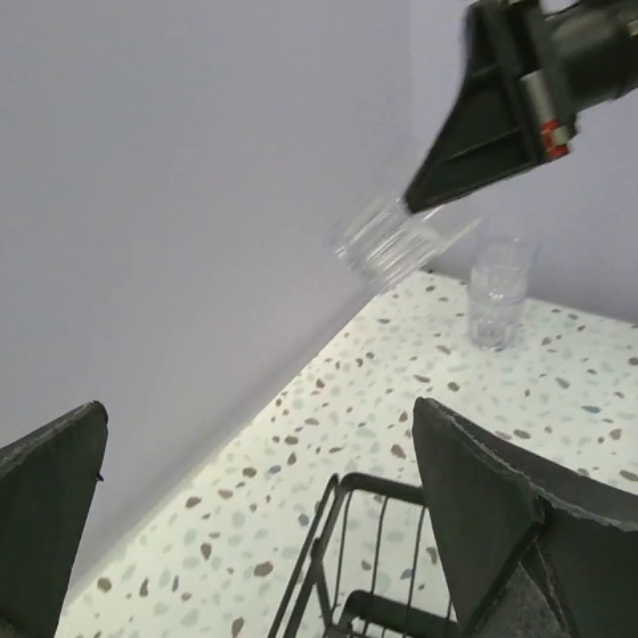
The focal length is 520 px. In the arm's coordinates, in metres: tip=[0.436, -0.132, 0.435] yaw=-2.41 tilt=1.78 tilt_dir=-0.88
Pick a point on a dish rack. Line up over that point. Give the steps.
Dish rack: at (364, 608)
Where the gripper would land: below the picture
Error right in the picture ≈ 0.022 m
Error up in the picture ≈ 0.110 m
Picture right, in the arm's axes = (cos(yaw), sin(yaw)) = (cos(-2.41), sin(-2.41)) = (-0.744, -0.668)
Picture up, in the arm's axes = (-sin(yaw), cos(yaw)) = (0.668, -0.744)
Move = error right × picture right + error up × picture up = 0.022 × (-0.744, -0.668) + 0.110 × (0.668, -0.744) = (0.057, -0.097) m
Target = tip + move = (0.436, -0.132) + (0.057, -0.097) = (0.493, -0.229) m
Length of the move = √(0.057² + (-0.097)²) = 0.113 m
Lined up already (within 0.02 m)? 0.113 ≥ 0.02, so no
